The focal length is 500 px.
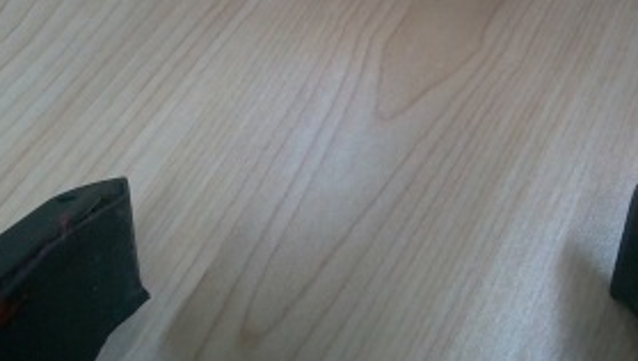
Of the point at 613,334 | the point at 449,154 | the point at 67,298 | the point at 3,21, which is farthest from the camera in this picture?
the point at 3,21

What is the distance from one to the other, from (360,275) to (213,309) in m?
0.031

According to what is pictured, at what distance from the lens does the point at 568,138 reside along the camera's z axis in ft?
0.368

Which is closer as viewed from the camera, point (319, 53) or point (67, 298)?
point (67, 298)

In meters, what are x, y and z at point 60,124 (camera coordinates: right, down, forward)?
(-0.069, -0.015, 0.134)

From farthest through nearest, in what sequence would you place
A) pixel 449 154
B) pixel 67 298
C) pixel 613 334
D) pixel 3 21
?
1. pixel 3 21
2. pixel 449 154
3. pixel 613 334
4. pixel 67 298

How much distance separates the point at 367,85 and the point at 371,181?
0.028m

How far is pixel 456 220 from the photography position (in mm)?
106

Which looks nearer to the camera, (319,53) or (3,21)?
(319,53)

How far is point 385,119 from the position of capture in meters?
0.121

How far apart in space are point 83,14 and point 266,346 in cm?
11.9

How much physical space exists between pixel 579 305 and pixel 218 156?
8.6 cm

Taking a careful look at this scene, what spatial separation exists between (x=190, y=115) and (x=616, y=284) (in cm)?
10.4

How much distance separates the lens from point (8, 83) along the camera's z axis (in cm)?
14.5

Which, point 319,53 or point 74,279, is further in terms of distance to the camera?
point 319,53

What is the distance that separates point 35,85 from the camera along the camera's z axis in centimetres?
14.3

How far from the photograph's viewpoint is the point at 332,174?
116mm

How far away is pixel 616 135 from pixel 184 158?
0.333ft

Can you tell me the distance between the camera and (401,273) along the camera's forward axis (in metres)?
0.102

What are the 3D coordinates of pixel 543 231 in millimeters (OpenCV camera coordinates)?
(47, 11, 102)

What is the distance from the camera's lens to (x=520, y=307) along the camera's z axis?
0.096m

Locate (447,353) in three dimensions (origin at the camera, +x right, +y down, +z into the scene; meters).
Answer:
(0.024, 0.033, 0.094)

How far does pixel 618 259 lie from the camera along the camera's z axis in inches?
3.56
